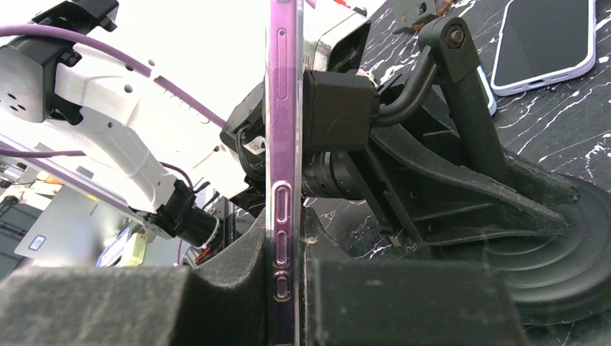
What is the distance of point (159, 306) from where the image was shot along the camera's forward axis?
0.031m

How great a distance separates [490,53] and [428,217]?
0.259m

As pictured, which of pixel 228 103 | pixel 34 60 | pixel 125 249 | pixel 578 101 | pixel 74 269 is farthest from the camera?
pixel 125 249

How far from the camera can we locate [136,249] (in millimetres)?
811

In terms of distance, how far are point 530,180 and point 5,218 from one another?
293.8 cm

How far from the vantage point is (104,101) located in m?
0.260

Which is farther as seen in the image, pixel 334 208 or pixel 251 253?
pixel 334 208

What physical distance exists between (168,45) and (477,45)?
59.5cm

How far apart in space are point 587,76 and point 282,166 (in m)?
0.299

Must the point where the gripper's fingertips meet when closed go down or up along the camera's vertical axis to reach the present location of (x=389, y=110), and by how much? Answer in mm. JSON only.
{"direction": "up", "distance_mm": 49}

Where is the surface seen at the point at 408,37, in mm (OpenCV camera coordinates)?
(165, -225, 502)

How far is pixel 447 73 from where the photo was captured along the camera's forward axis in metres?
0.149

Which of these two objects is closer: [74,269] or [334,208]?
[74,269]

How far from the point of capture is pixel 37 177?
86.2cm

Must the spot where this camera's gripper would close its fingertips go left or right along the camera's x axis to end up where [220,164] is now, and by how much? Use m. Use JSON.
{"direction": "left", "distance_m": 0.073}

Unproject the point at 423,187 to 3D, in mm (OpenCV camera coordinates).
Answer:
(73, 7, 194)

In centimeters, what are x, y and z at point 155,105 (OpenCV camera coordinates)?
(-12.9, -6.1, 26.6)

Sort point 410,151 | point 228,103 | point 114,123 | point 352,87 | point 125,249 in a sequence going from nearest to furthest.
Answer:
1. point 352,87
2. point 410,151
3. point 114,123
4. point 228,103
5. point 125,249

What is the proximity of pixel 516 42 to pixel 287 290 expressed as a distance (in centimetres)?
35.3

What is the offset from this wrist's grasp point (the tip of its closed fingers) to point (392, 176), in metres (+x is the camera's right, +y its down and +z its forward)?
(0.061, -0.018, 0.045)

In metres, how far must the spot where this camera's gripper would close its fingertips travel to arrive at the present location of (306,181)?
0.129

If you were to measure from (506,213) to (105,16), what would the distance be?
0.331 m

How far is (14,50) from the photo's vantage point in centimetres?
21.7

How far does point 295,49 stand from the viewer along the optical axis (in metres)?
0.086

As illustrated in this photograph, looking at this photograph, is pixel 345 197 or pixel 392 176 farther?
pixel 345 197

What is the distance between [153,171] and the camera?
16.83 inches

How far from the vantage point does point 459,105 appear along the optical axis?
160 mm
